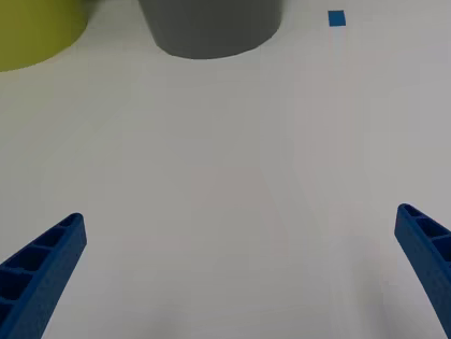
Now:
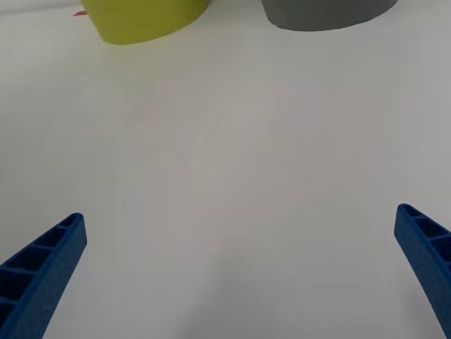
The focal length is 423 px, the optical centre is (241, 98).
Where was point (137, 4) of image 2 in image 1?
[8, 30]
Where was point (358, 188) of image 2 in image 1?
[263, 239]
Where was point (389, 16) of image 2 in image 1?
[274, 43]
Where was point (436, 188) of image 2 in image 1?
[330, 232]
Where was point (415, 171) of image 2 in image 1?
[311, 215]
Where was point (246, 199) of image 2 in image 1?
[158, 261]
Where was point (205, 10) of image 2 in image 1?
[86, 29]
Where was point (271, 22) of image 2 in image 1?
[159, 47]
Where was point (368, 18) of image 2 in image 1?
[255, 45]
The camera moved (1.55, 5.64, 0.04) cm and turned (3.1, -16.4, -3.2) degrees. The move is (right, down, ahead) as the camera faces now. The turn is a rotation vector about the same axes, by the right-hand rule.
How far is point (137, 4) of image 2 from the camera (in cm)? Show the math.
Match in image 1: (8, 30)
Lens distortion: small
Corrected for the turn = (8, 30) rotated by (-3.1, 16.4, 3.2) degrees = (152, 51)
Parallax in y = 51 − 4 = 47 px
Pixels from centre = 51 − 98 = -47 px
Depth = (focal length × move down − pixels from centre × move ahead) / parallax = (423 × 5.64 − (-47) × 0.04) / 47 = (2385.72 − (-1.88)) / 47 = 2387.6 / 47 = 50.8 cm
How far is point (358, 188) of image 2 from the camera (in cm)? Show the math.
Match in image 1: (263, 239)
Lens distortion: small
Corrected for the turn = (263, 239) rotated by (-3.1, 16.4, 3.2) degrees = (382, 279)
Parallax in y = 279 − 188 = 91 px
Pixels from centre = 279 − 98 = 181 px
Depth = (focal length × move down − pixels from centre × move ahead) / parallax = (423 × 5.64 − 181 × 0.04) / 91 = (2385.72 − 7.24) / 91 = 2378.48 / 91 = 26.1 cm
